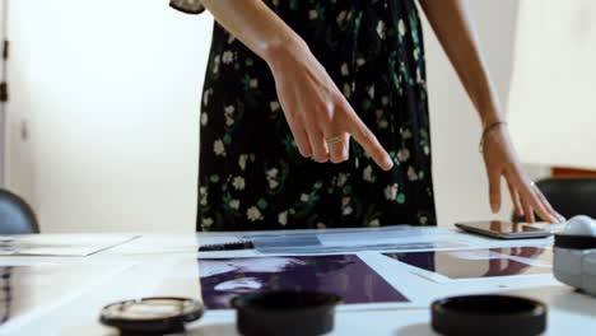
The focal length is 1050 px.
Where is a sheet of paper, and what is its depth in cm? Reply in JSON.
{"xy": [357, 241], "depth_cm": 151.5}
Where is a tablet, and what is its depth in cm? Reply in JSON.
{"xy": [504, 229], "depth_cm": 158.4}
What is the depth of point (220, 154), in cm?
181.8
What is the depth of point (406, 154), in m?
1.87
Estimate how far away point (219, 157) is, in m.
1.82
